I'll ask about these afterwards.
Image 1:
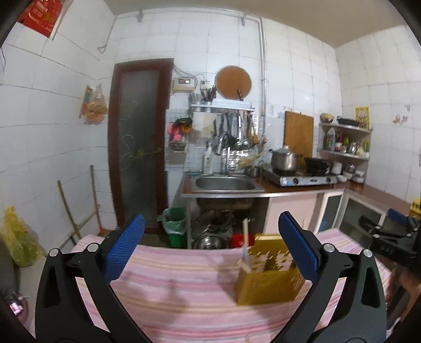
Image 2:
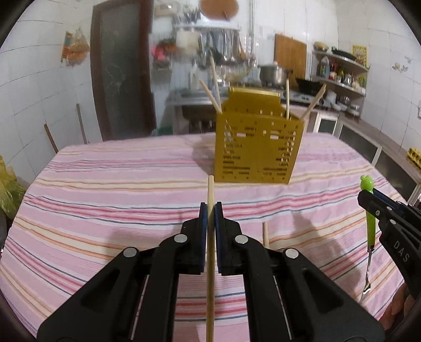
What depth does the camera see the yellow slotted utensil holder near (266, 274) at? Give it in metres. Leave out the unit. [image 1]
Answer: 0.26
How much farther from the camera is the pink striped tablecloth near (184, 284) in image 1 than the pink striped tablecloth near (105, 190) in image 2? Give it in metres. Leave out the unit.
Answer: 0.07
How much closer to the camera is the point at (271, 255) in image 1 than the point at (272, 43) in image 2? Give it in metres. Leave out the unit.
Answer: 0.88
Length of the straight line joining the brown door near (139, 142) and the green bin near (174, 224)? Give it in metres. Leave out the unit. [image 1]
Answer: 0.86
